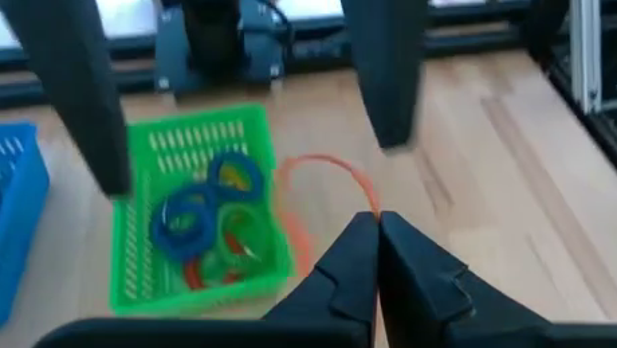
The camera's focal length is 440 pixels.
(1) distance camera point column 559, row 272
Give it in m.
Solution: It's 0.332 metres away.
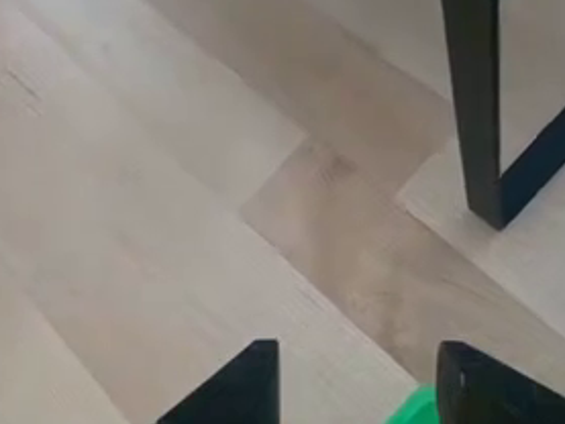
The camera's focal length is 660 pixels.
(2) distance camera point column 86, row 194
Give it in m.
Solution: It's 0.314 metres away.
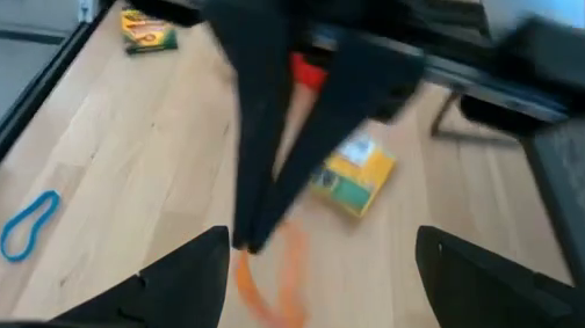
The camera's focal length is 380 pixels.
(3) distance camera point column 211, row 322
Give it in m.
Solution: It's 0.087 metres away.
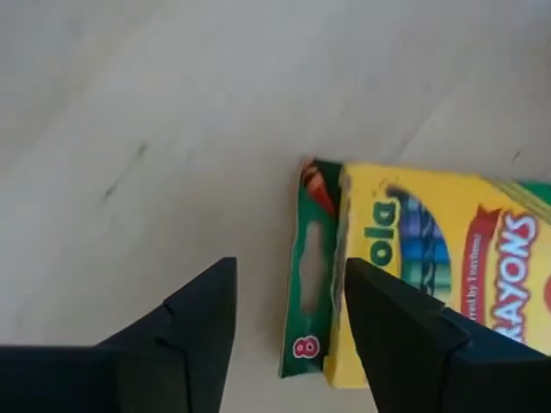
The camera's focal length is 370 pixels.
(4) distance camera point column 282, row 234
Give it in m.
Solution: It's 0.125 metres away.
